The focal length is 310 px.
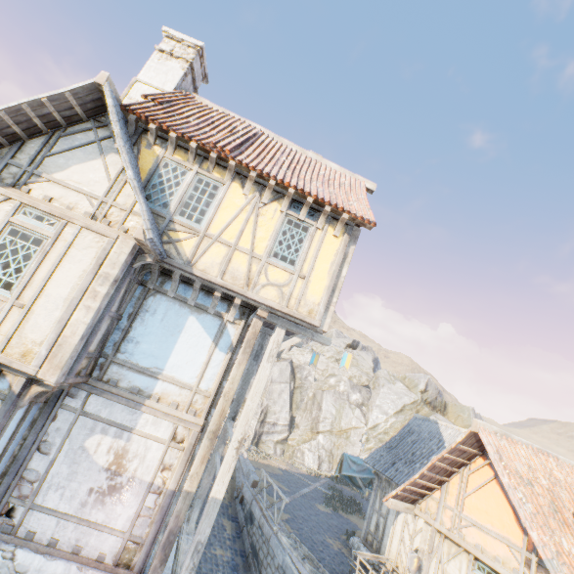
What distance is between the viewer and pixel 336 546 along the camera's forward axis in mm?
13747

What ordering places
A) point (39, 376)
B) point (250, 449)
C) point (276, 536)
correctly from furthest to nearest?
point (250, 449) > point (276, 536) > point (39, 376)

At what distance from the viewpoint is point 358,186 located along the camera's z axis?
10.5 m

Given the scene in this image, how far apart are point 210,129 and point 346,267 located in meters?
5.48

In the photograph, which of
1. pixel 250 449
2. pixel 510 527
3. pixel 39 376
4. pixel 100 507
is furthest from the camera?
pixel 250 449

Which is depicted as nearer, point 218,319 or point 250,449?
point 218,319

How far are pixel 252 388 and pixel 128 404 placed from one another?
2706mm

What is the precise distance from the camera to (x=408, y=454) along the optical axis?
48.0 ft

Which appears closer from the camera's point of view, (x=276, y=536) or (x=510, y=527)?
(x=510, y=527)

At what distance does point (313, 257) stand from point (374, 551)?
1330 cm

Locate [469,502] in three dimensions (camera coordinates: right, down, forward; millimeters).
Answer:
(4907, 5761, 8548)

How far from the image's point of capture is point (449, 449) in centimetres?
861

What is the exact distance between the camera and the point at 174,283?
740 cm

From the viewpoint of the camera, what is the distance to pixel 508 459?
7890mm

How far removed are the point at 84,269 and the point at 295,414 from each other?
1536 inches

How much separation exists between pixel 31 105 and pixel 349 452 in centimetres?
3725

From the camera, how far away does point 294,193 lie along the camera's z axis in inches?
313

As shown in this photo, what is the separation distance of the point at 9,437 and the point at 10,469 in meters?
0.78

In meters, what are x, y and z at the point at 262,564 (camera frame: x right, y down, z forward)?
(-0.96, 10.83, 12.46)

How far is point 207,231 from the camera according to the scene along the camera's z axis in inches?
295

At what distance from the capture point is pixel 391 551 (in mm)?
12703

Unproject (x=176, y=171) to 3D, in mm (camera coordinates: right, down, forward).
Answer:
(-2716, -2846, 7619)

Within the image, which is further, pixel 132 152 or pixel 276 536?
pixel 276 536
